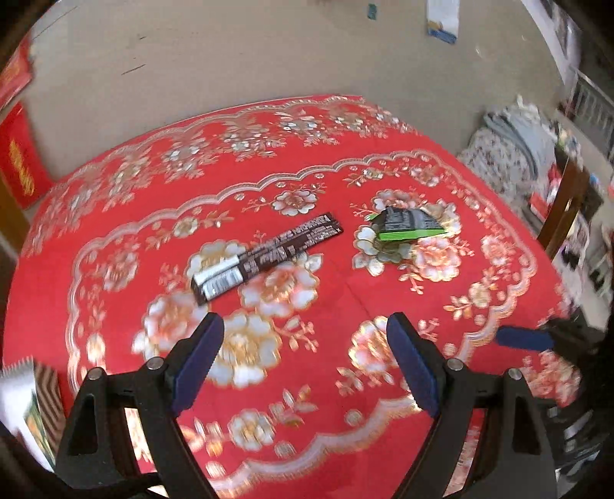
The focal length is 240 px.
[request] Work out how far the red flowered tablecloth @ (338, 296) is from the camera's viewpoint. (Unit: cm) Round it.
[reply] 19 cm, roughly.
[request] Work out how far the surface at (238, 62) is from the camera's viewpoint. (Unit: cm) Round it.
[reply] 36 cm, roughly.
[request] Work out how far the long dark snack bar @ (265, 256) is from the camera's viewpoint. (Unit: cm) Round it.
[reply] 19 cm, roughly.
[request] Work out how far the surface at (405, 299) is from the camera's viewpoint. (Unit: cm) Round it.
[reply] 18 cm, roughly.
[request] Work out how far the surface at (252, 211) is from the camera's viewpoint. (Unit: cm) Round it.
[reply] 24 cm, roughly.
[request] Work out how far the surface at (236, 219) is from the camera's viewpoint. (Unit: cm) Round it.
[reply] 23 cm, roughly.
